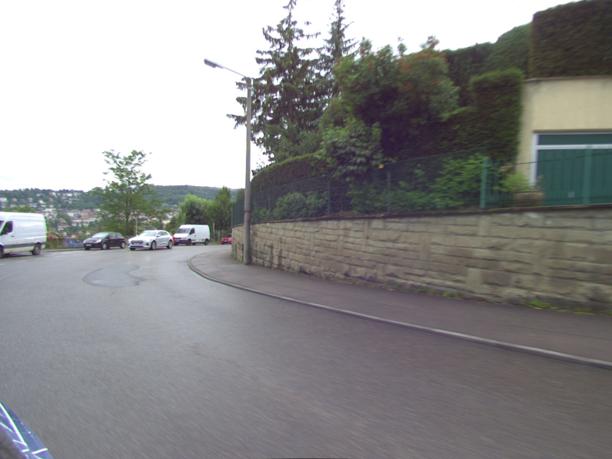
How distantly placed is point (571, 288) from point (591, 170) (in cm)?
281

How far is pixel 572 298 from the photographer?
21.9ft

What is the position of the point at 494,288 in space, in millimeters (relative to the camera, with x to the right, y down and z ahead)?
(3752, 1142, 7543)

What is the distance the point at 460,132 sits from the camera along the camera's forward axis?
8846mm

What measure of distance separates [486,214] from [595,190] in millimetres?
2368

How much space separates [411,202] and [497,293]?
301cm

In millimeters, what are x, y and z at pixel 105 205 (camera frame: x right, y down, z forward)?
(-23222, -2670, 44569)

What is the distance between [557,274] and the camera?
676 centimetres

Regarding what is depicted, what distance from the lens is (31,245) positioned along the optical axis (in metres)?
24.1

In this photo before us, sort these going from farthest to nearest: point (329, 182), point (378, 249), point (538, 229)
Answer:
point (329, 182) > point (378, 249) > point (538, 229)

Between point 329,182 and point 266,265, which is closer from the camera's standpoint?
point 329,182

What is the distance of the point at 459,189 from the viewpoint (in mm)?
8659

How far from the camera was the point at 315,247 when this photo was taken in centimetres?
1213

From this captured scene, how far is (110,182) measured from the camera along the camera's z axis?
44.3m

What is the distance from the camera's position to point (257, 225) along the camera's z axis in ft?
53.6

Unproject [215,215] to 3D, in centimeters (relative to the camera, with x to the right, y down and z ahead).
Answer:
(-1355, -198, 5734)

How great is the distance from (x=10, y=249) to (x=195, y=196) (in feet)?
116

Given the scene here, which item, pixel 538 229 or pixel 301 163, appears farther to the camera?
pixel 301 163

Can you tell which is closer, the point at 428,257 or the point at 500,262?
the point at 500,262

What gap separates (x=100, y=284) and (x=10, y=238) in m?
15.9

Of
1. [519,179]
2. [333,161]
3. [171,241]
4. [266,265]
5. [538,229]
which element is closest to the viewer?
[538,229]

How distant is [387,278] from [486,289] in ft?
8.15

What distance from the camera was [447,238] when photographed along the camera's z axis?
27.2 feet
